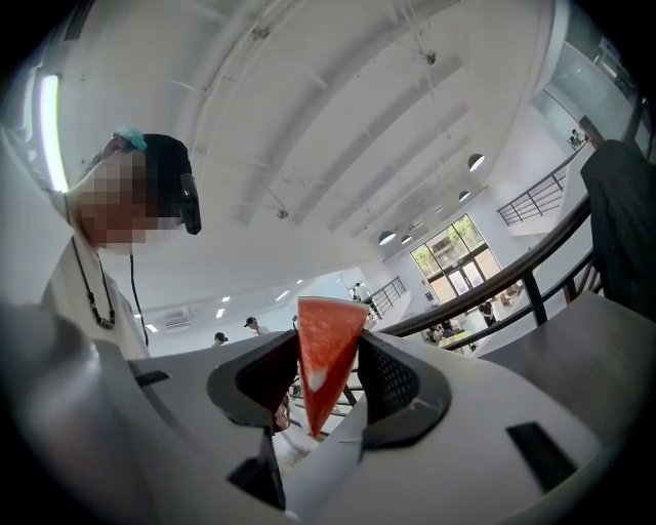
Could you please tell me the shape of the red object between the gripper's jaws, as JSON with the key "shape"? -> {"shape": "triangular wedge"}
Figure out whether the watermelon seen at 331,322 or the spot at pixel 454,310 is nearer the camera. -> The watermelon seen at 331,322.
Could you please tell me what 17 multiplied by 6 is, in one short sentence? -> 17 multiplied by 6 is 102.
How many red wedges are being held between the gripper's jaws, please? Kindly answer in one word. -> One
How far does the spot at pixel 318,220 lie from the point of view of this shot? Use metres. -> 4.41 m.
What's the camera's distance to the spot at pixel 321,137? Use metres. -> 2.26 m.
Please report the distance between the lens and the spot at pixel 413,129. Use metres. -> 2.59 m.
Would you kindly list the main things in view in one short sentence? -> I can see a red wedge that looks like watermelon, dark gripper jaws, a person wearing a dark cap and a necklace, railings, ceiling lights and a large window.
